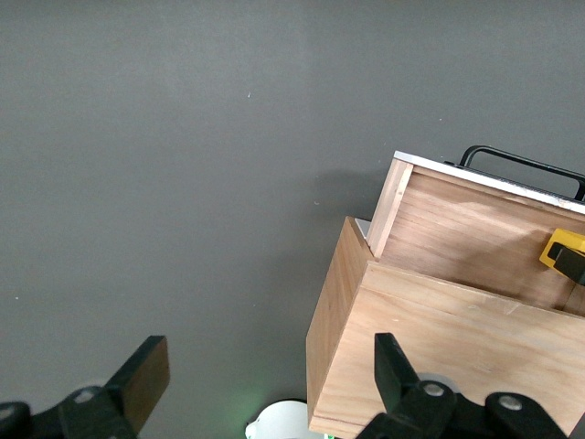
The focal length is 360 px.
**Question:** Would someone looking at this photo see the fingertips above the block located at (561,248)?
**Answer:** No

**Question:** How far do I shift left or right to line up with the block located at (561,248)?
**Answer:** Right 34.4cm

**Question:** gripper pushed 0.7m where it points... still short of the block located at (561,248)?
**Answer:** No

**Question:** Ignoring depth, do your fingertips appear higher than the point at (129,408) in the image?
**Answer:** Yes

